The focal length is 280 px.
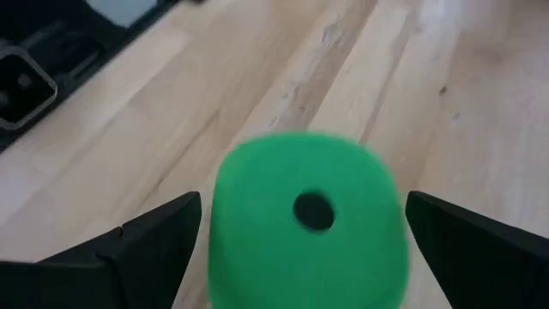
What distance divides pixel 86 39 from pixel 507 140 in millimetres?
361

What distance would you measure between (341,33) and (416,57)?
0.076 meters

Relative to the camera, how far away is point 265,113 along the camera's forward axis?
22.6cm

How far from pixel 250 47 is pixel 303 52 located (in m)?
0.049

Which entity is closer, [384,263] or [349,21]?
[384,263]

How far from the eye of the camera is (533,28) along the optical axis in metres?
0.297

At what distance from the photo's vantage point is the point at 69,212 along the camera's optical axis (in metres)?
0.180

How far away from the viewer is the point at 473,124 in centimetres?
23.2

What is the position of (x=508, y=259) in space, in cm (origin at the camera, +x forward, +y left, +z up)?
(6.4, -5.4, -2.4)

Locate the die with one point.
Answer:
(306,214)

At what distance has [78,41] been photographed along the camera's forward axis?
0.227 metres

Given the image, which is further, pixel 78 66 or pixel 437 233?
pixel 78 66

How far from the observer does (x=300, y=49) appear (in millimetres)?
263

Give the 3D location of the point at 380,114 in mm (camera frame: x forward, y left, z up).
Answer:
(231, -86, 35)

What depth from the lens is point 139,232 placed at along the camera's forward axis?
7.1cm

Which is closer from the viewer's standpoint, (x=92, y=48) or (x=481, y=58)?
(x=92, y=48)

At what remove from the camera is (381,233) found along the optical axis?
11.3 cm

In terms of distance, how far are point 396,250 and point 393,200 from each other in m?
0.020
